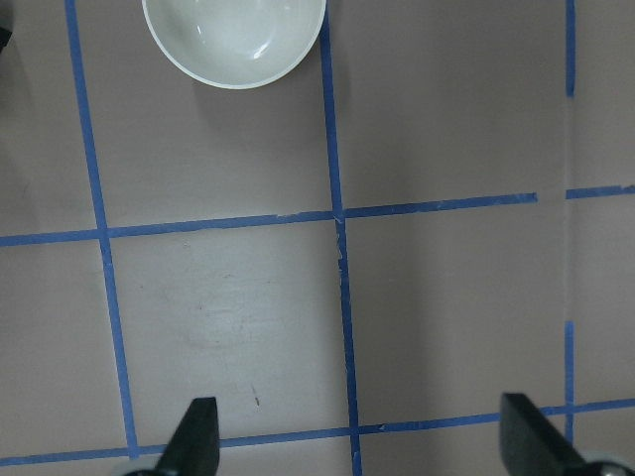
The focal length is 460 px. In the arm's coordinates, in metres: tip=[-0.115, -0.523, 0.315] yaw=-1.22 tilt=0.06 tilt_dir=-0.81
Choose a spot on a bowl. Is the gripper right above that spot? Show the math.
Bowl: pixel (230, 44)
Where the gripper would land: (317, 267)
Offset right in the image ≈ -0.081 m
Offset up in the image ≈ 0.223 m
Image right, in the arm's axes = (cos(yaw), sin(yaw)) = (cos(-1.22), sin(-1.22)) = (0.344, -0.939)
Image up, in the arm's axes = (-sin(yaw), cos(yaw)) = (0.939, 0.344)
Move = offset right × image right + offset up × image up = -0.081 × (0.344, -0.939) + 0.223 × (0.939, 0.344) = (0.182, 0.153) m
New position = tip + move = (-0.115, -0.523) + (0.182, 0.153) = (0.067, -0.370) m
Distance to move = √(0.182² + 0.153²) = 0.238 m
Lined up (within 0.02 m)? 0.238 ≥ 0.02, so no
